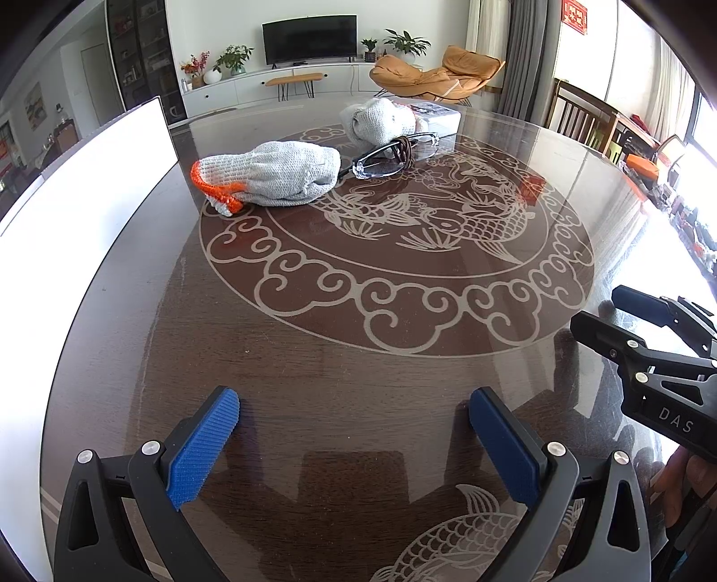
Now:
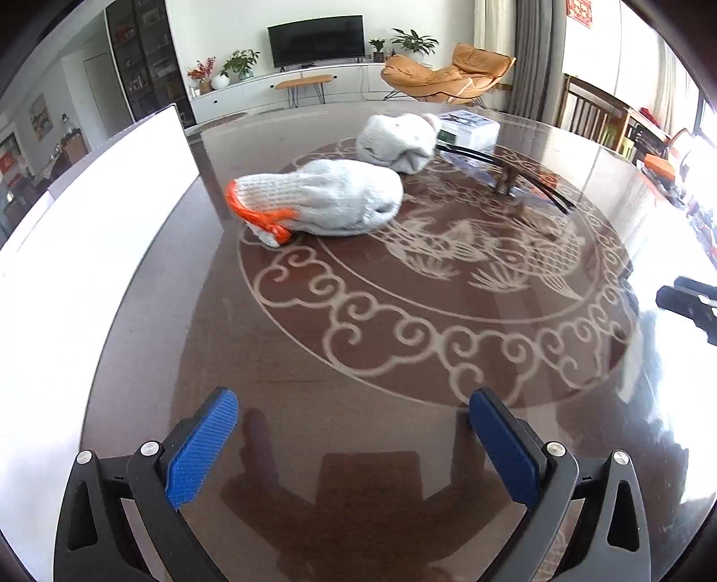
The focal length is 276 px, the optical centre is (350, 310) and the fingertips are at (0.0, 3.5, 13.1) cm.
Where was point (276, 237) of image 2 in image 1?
[228, 206]
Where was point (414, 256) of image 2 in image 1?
[348, 222]
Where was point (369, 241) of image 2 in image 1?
[311, 211]
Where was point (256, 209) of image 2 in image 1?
[214, 184]
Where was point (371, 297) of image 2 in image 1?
[302, 254]
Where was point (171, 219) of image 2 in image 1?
[148, 199]
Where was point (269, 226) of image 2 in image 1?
[223, 197]
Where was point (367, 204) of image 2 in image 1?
[306, 176]
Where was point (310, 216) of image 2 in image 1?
[258, 188]
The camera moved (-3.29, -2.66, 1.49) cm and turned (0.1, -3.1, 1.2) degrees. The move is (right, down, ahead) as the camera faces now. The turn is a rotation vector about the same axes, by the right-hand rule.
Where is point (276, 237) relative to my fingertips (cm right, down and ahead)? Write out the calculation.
In image 1: (228, 206)
Lens distortion: too large to triangulate
Depth ≈ 16.5 cm
Right of the camera ≈ -4.7 cm
Down from the camera ≈ -4.6 cm
Offset = (right, down, depth) - fingertips = (-4.7, -4.6, 16.5) - (0.0, 3.5, 13.1) = (-4.7, -8.1, 3.4) cm
Would the fingertips close on that exact spot? no
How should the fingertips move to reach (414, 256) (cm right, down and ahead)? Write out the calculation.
In image 1: (348, 222)
Lens distortion: small
Without the rotation = (348, 222) rotated by (-0.1, 3.1, -1.2) degrees = (361, 222)
Parallax in x = 361 - 414 = -53 px
Pixels from centre = 361 - 350 = 11 px
Depth = (focal length * move right - pixels from centre * move ahead) / parallax = (276 * (-3.29) - 11 * 1.49) / (-53) = (-908.04 - 16.39) / (-53) = -924.43 / (-53) = 17.4 cm
Right of the camera ≈ 4.2 cm
Down from the camera ≈ -3.5 cm
Offset = (right, down, depth) - fingertips = (4.2, -3.5, 17.4) - (0.0, 3.5, 13.1) = (4.2, -7.0, 4.3) cm
Would the fingertips close on that exact spot? no
